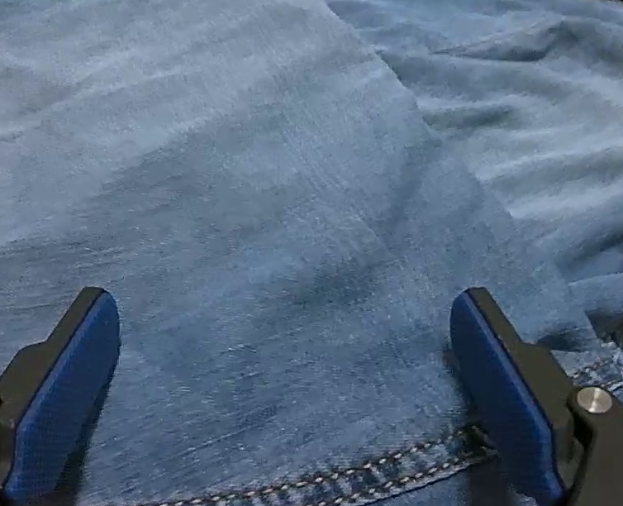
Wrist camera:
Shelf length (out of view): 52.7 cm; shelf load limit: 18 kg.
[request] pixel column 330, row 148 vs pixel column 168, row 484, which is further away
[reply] Probably pixel column 330, row 148.
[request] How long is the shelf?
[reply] The shelf is 52.7 cm long.
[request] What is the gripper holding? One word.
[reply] Nothing
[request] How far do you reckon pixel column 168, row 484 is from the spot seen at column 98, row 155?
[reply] Around 9.5 cm.
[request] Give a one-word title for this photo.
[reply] Denim
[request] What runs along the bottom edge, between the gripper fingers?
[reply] A stitched fabric seam
